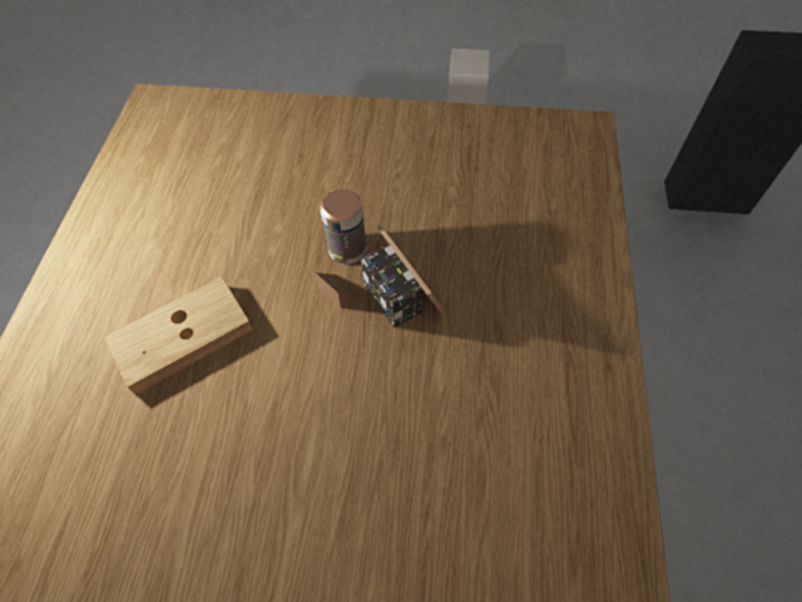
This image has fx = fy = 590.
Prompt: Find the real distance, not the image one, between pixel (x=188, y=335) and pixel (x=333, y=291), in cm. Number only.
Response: 24.0

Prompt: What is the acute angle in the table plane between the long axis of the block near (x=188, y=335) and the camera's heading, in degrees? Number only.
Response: 58

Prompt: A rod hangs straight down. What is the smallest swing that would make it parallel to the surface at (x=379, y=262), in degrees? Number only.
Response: 90

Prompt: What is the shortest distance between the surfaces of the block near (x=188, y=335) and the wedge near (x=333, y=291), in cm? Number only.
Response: 12.7

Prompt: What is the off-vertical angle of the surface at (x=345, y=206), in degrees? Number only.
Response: 90

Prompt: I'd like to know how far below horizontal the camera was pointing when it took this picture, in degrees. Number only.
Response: 58

